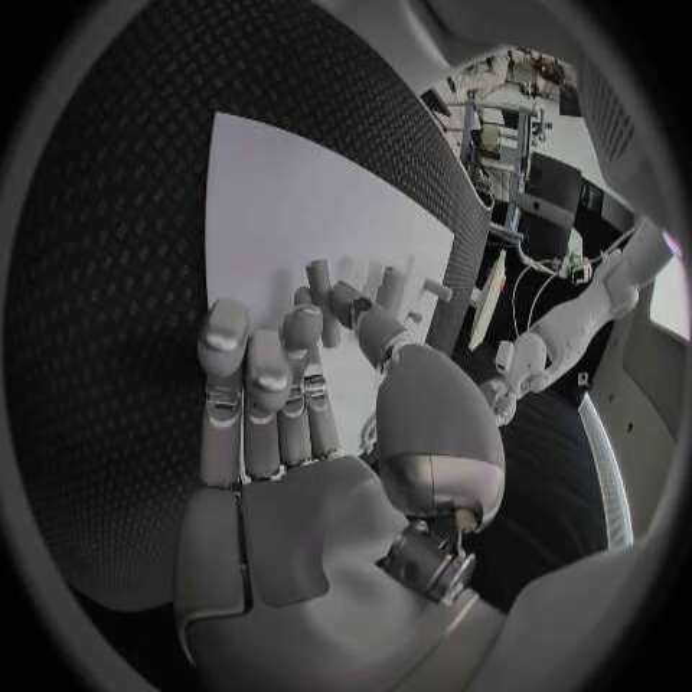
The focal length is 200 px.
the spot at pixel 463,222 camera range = 33.2 cm.
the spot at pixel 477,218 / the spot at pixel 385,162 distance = 41.6 cm.
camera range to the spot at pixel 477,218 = 39.1 cm.
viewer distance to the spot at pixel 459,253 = 36.9 cm.
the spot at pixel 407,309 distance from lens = 26.7 cm.
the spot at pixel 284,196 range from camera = 11.0 cm.
